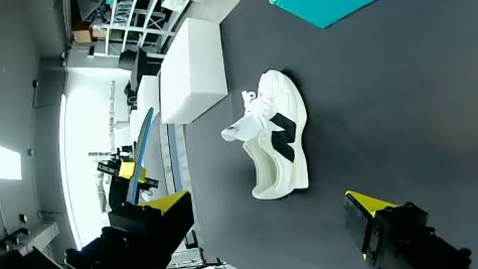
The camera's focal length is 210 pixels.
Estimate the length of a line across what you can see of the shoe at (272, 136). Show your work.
True size ≈ 24.5 cm
Opposite edges: (249, 92), (299, 188)
Size in pixels = sqrt((299 - 249)^2 + (188 - 92)^2) = 108 px
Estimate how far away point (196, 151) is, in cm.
92.1
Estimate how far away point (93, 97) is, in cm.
342.5
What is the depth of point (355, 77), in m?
0.375
